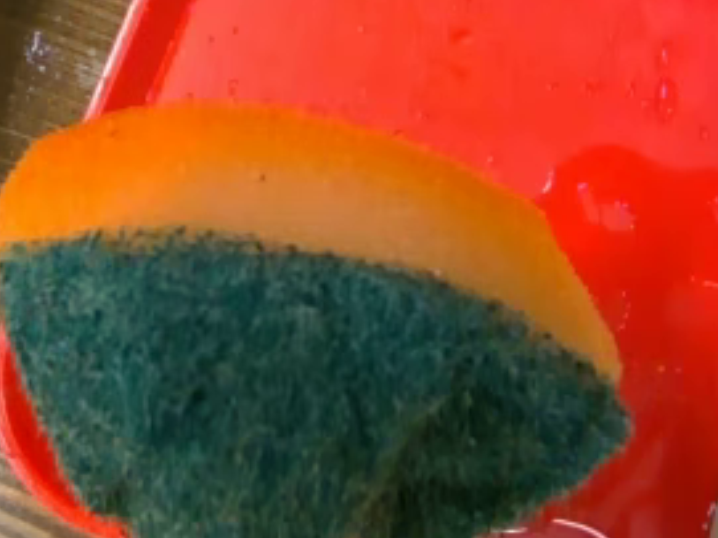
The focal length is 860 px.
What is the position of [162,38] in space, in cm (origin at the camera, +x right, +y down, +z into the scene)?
(-5.7, -6.7, 24.2)

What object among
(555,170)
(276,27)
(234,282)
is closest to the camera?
(234,282)

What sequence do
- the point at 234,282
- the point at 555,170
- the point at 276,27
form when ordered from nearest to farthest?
the point at 234,282 → the point at 276,27 → the point at 555,170

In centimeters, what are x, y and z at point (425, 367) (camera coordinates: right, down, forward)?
(0.5, 0.8, 7.0)

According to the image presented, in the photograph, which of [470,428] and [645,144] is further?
[645,144]

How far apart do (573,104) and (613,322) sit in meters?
0.069

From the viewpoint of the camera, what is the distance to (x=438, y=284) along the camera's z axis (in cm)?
7.0

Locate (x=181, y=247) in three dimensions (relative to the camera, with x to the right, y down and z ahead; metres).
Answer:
(-0.014, -0.002, 0.064)

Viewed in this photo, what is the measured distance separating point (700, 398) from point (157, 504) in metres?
0.258

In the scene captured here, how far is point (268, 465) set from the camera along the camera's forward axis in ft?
0.218

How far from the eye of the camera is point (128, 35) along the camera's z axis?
23.4cm

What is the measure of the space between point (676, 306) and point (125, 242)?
25.0 cm

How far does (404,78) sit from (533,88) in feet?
0.129

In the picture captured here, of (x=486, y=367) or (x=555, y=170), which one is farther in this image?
(x=555, y=170)

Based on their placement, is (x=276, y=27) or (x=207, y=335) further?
(x=276, y=27)

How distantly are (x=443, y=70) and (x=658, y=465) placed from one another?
0.145 metres

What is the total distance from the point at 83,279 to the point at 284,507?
0.024 m

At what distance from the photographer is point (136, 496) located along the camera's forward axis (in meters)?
0.068

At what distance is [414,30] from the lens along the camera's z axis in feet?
0.841

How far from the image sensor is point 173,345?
6.5 cm

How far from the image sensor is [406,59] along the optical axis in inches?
10.13

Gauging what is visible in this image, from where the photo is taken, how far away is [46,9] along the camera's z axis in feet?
0.782

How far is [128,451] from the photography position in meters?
0.067
